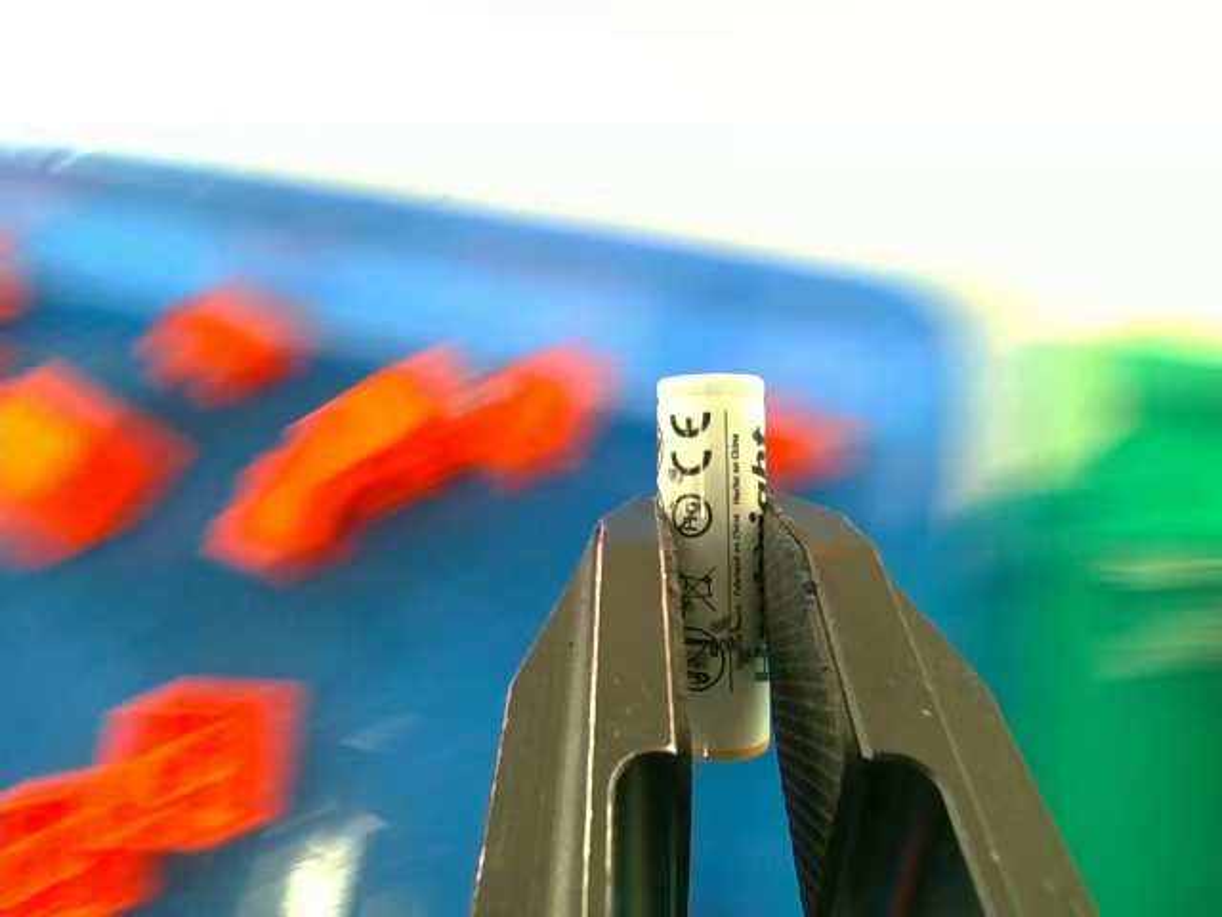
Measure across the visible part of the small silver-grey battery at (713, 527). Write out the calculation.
Actual size: about 4.7 cm
Edge pixels: (713, 375), (713, 757)
Apparent size = 757 - 375 = 382 px
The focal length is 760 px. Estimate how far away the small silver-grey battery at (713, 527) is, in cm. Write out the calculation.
Depth = focal length * actual size / apparent size = 760 * 4.7 / 382 = 9.4 cm
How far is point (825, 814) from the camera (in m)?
0.063
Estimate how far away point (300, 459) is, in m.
0.193
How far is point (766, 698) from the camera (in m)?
0.092
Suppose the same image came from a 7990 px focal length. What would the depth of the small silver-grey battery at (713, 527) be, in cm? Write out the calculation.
Depth = focal length * actual size / apparent size = 7990 * 4.7 / 382 = 98.3 cm
